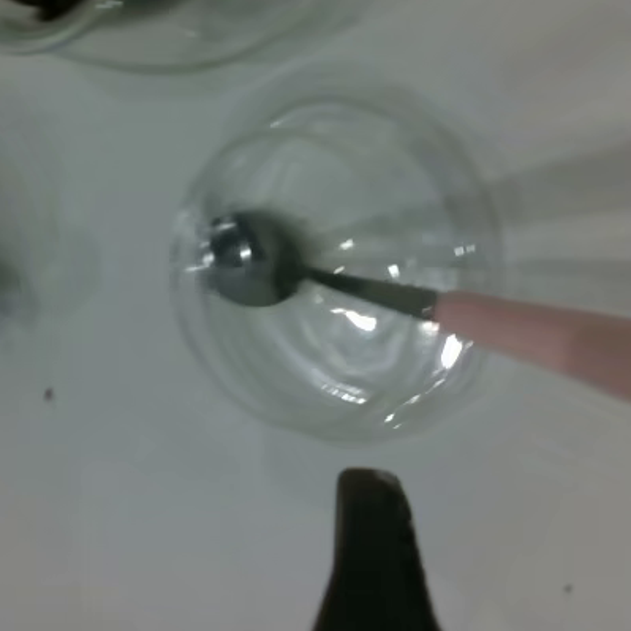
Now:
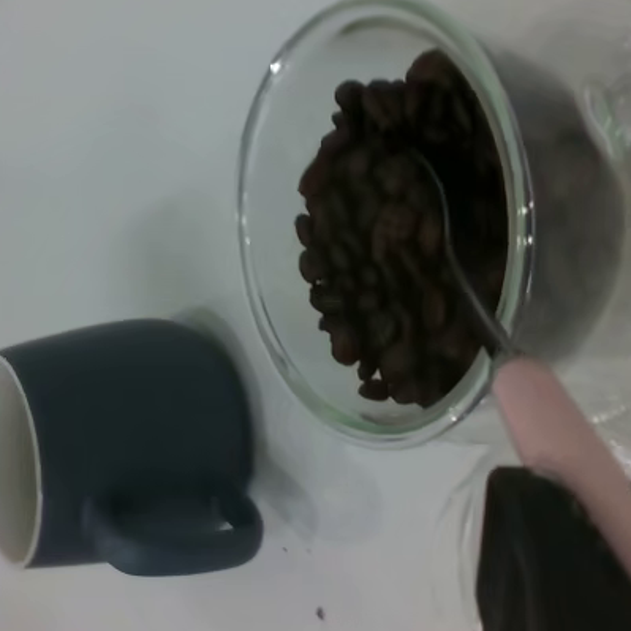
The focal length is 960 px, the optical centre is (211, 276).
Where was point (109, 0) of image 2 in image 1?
out of view
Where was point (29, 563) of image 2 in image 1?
out of view
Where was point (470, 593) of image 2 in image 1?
[184, 315]
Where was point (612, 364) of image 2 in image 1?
[283, 43]
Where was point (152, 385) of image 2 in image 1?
out of view
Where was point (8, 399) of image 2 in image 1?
out of view
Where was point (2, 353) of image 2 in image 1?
out of view
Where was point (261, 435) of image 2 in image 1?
out of view
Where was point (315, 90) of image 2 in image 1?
out of view
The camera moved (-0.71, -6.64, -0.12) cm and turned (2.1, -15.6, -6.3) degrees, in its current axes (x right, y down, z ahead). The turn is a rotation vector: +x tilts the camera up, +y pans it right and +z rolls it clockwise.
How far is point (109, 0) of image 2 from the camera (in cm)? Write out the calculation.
Match in image 1: out of view, so can't triangulate
Depth by eye ≈ 44.7 cm
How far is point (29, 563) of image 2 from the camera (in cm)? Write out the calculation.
Match in image 1: out of view, so can't triangulate
Depth by eye ≈ 33.4 cm
